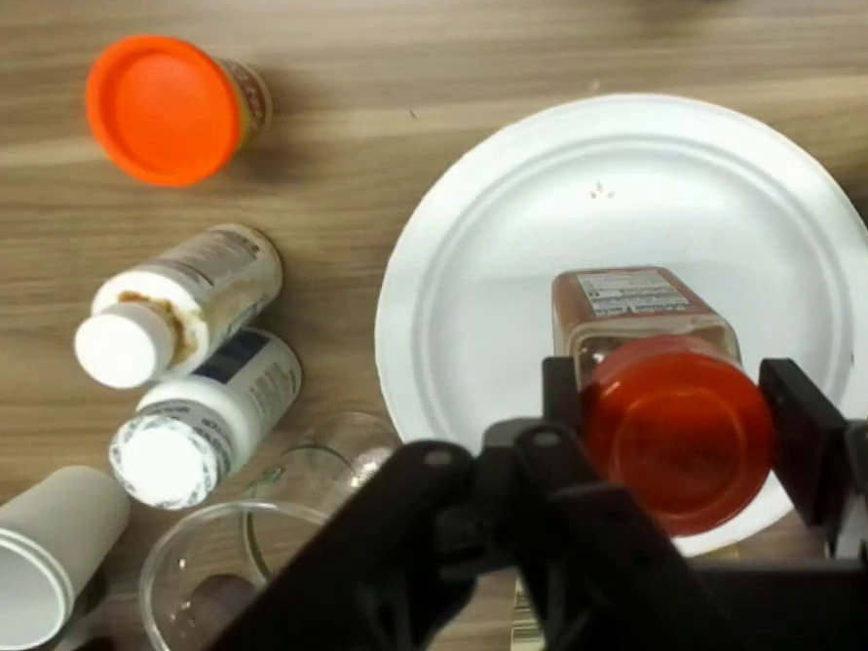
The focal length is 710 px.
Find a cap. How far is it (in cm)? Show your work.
Pixel: (679, 450)
Opposite edges: (602, 361), (755, 495)
Size in the image = √((755 - 602)² + (495 - 361)²) = 203 px
Actual size ≈ 4.3 cm
Depth = focal length · actual size / size in the image = 710 · 4.3 / 203 = 15.0 cm
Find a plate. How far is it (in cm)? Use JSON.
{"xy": [489, 272], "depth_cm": 31.6}
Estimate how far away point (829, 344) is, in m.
0.312
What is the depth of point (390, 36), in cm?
28.8
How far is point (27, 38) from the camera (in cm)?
29.3
